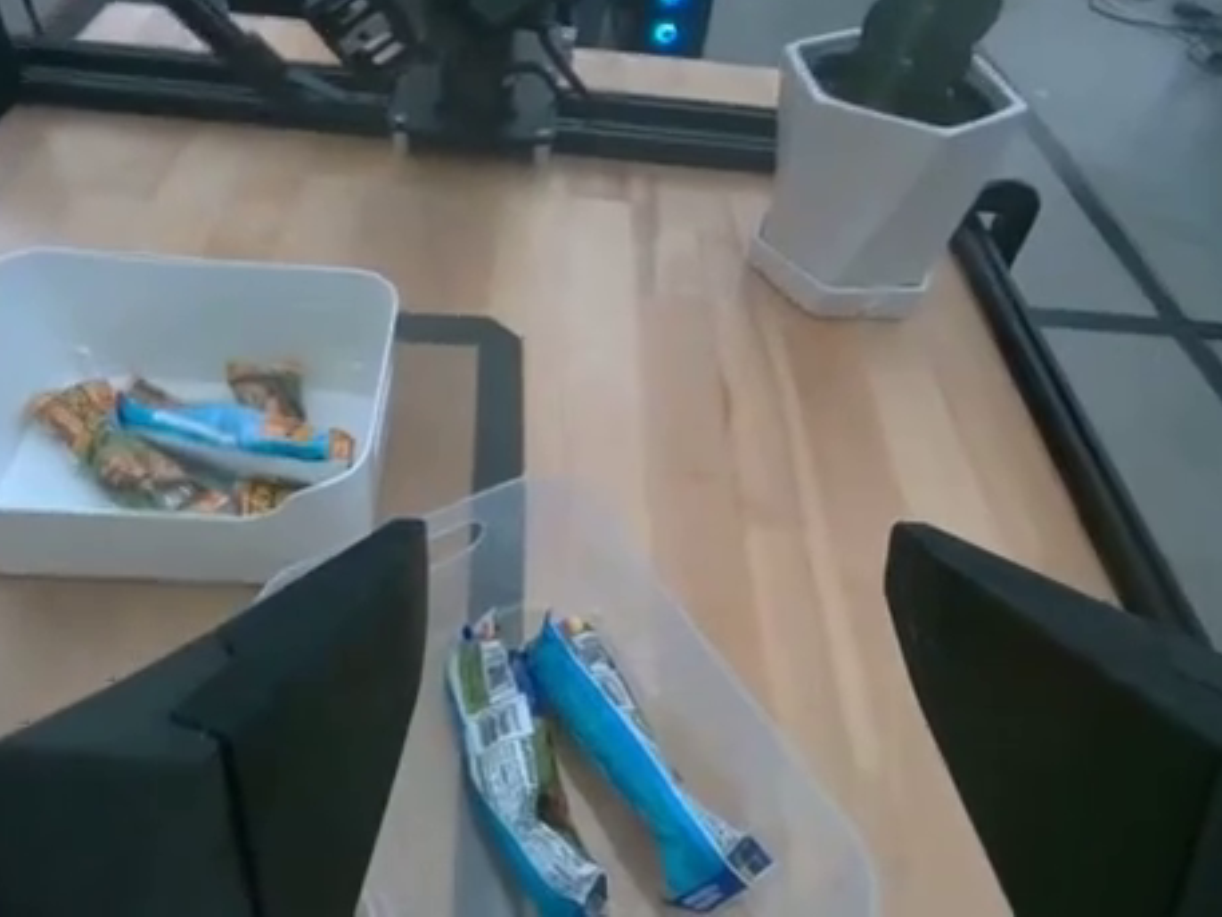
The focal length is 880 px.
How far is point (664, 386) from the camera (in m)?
0.517
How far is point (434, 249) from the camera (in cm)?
58.4
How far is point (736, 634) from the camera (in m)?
0.408
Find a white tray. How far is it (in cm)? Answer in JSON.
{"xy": [65, 314], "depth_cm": 44.1}
